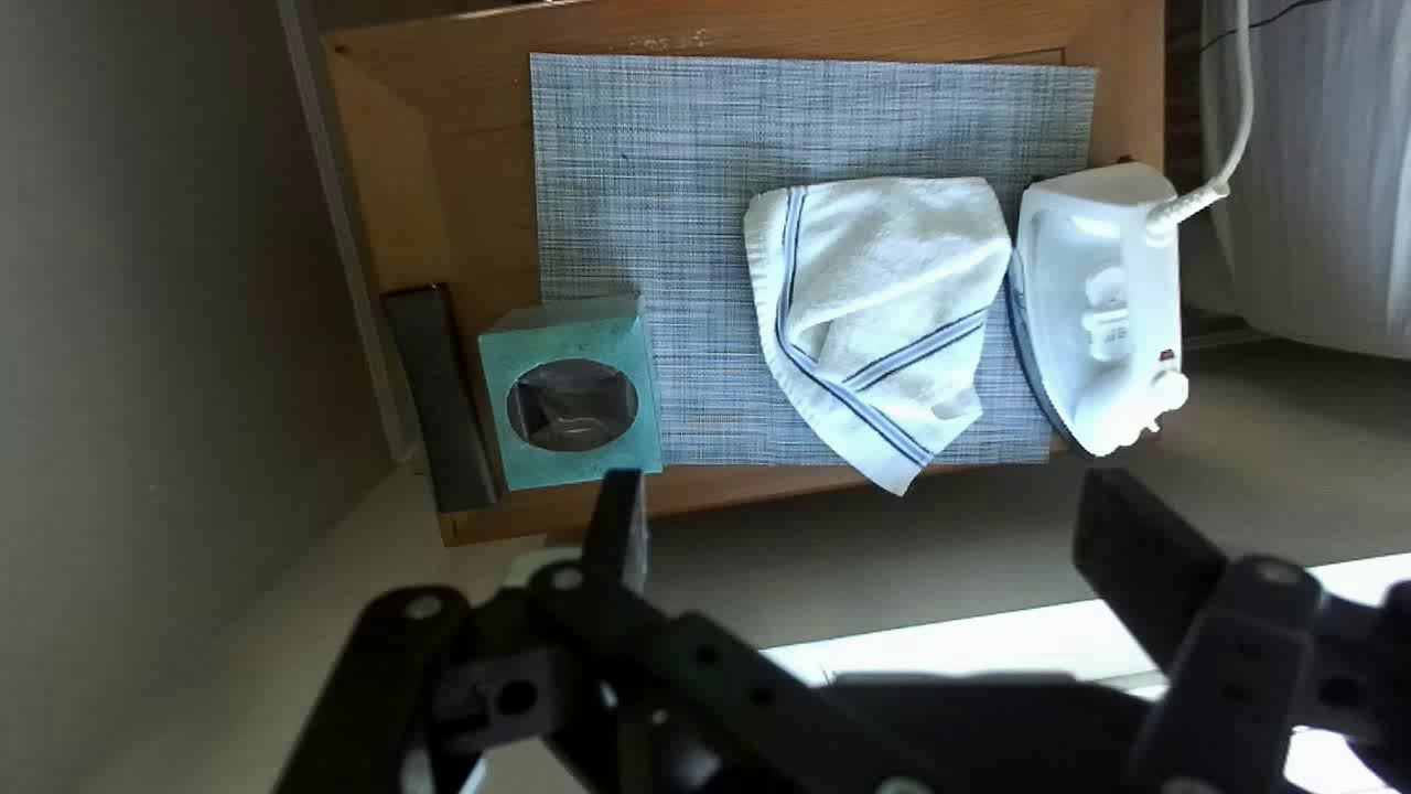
Between the white iron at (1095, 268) and the image centre, which has the larger pixel x-coordinate, the object or the centre?
Answer: the object
Starting from the middle of the photo, should the arm slide right or left to avoid the white iron?
Answer: left
